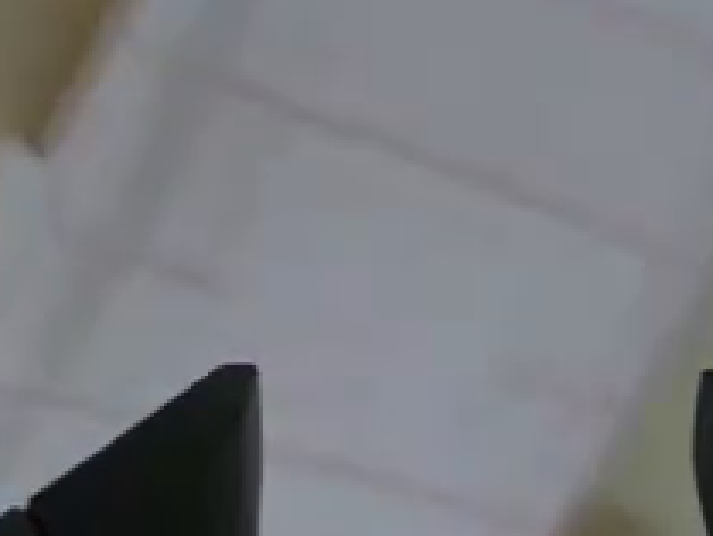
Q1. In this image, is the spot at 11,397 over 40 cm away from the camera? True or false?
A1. false

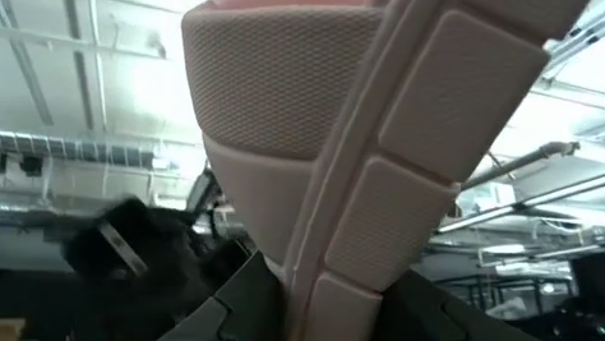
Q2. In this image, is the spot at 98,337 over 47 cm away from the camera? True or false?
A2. false

